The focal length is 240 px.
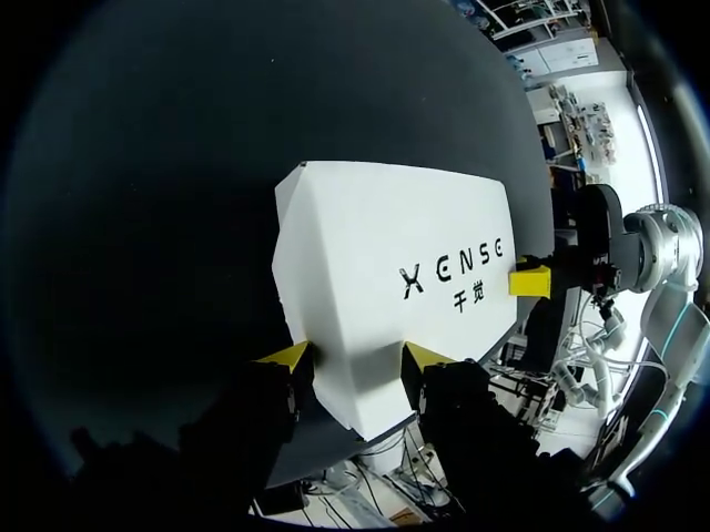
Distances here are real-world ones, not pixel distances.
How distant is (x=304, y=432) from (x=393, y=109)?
261 mm

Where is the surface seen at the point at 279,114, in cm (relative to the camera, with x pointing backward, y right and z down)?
(-11.7, -4.7, -8.9)

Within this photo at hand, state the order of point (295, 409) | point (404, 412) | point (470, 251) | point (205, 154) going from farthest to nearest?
1. point (470, 251)
2. point (404, 412)
3. point (205, 154)
4. point (295, 409)

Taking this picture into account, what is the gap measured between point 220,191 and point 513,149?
1.365 ft

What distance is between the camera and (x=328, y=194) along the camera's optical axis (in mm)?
93

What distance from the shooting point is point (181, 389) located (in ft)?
0.30

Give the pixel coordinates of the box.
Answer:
[388, 267]

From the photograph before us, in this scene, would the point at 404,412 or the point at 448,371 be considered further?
the point at 404,412

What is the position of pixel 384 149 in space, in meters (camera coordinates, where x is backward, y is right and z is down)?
(-0.158, 0.020, -0.082)

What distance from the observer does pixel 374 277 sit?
0.340 ft

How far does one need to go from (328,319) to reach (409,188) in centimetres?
7.6

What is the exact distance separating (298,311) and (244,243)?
0.152 ft

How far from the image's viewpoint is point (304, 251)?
100 mm

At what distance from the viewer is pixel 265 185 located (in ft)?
0.39

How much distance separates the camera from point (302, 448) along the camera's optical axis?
0.442ft

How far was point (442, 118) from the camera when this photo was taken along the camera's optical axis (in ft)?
0.64

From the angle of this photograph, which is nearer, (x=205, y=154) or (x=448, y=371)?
(x=448, y=371)

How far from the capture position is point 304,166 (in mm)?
90
